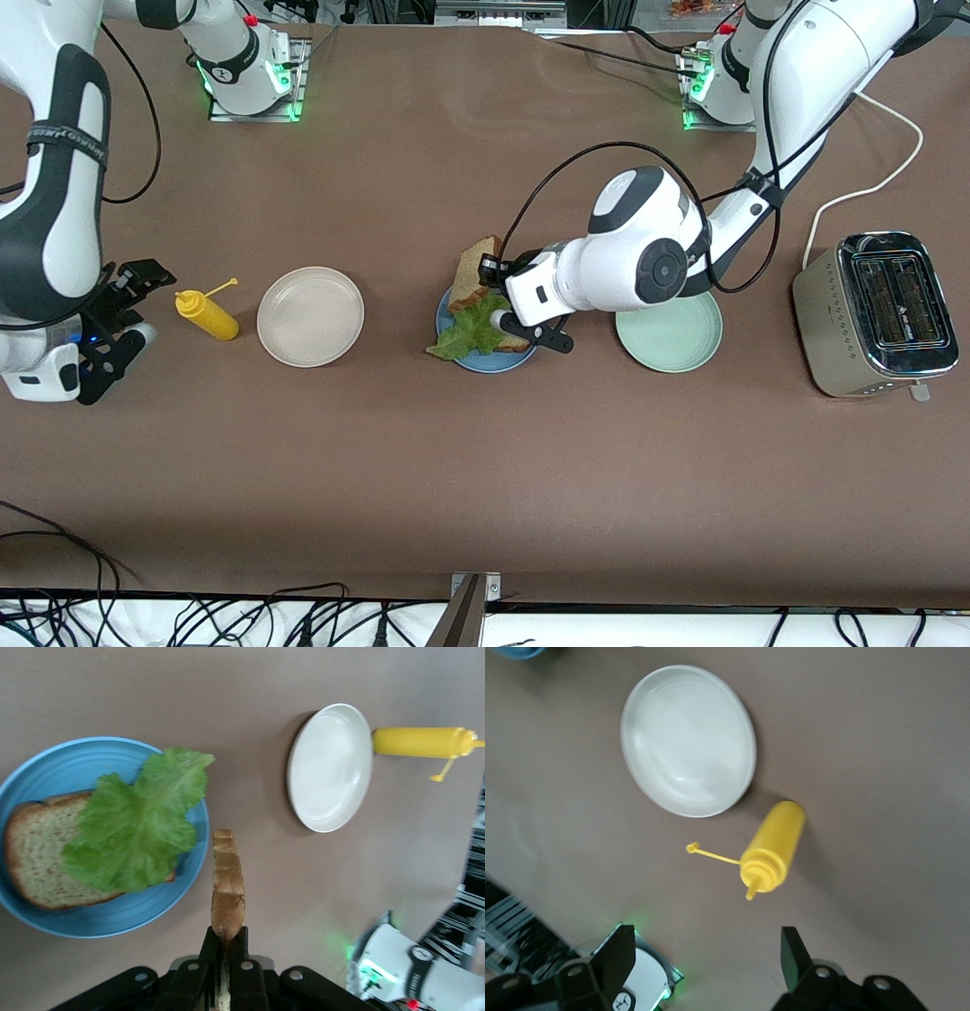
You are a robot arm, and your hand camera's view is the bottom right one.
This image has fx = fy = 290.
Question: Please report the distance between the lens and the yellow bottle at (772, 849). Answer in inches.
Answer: It's about 11.6 inches away.

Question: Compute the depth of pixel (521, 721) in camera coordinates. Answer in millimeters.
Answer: It's roughly 522 millimeters from the lens.

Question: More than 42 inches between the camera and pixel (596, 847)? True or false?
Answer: False

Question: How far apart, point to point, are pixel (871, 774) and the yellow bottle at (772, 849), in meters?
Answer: ~0.162 meters

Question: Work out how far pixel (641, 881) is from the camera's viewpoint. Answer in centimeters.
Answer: Roughly 58.6 centimeters.

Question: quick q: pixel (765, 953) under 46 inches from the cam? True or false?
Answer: True

